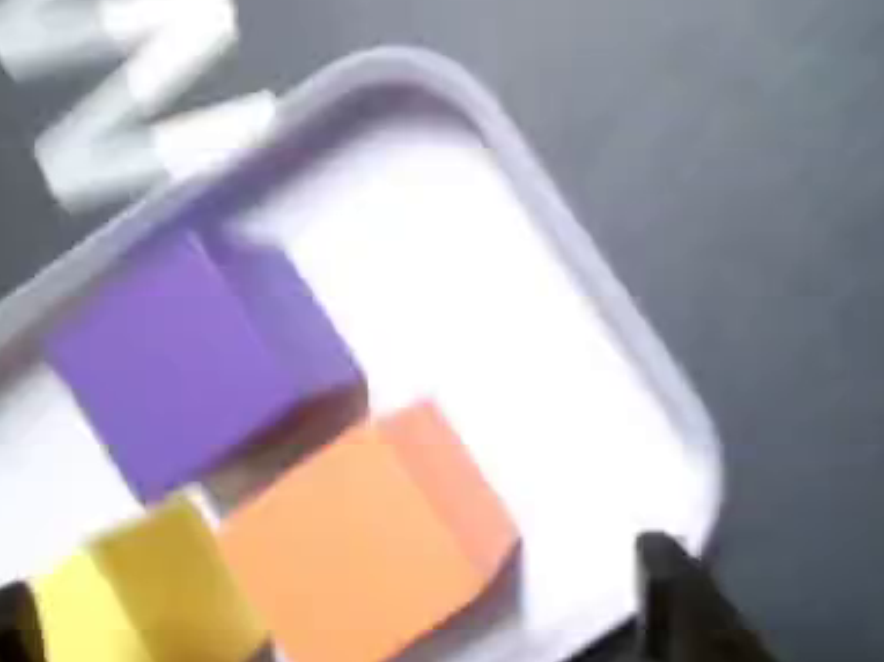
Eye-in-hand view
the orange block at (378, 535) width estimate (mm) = 38
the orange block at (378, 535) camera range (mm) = 114
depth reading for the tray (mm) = 144
